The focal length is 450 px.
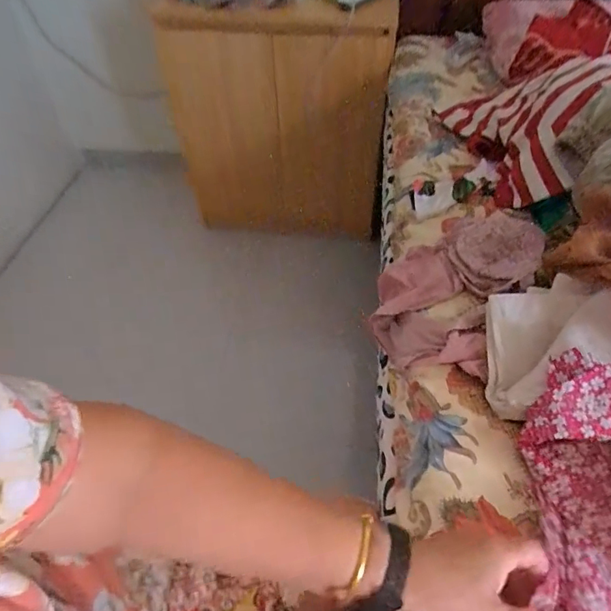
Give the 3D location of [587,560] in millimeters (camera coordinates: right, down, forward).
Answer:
(238, 215, 379)

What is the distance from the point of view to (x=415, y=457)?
48.7 cm

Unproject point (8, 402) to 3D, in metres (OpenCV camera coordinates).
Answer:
(-0.144, 0.047, 0.217)

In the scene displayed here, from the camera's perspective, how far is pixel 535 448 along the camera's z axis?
1.428 feet

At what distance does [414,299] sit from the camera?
619 mm

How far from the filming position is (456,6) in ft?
3.97

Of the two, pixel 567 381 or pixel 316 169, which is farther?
pixel 316 169

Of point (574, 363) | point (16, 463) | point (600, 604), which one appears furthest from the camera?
point (574, 363)

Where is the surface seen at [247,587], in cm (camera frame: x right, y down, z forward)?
(-5.6, 27.2, 43.1)

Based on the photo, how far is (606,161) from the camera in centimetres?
55.9

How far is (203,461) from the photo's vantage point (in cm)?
31.9

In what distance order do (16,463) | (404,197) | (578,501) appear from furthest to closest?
(404,197)
(578,501)
(16,463)

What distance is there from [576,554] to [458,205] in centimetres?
50.0

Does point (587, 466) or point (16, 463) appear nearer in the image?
point (16, 463)

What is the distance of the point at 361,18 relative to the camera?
3.819 ft

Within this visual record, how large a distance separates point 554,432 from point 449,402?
109mm

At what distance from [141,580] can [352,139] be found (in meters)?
1.19

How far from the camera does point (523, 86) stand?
0.81 metres

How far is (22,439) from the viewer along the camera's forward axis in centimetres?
21.9

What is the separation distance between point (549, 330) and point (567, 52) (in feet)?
2.23

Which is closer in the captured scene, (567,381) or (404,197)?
(567,381)

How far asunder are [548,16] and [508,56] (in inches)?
4.60

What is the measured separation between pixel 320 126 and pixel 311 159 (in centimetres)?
12.8
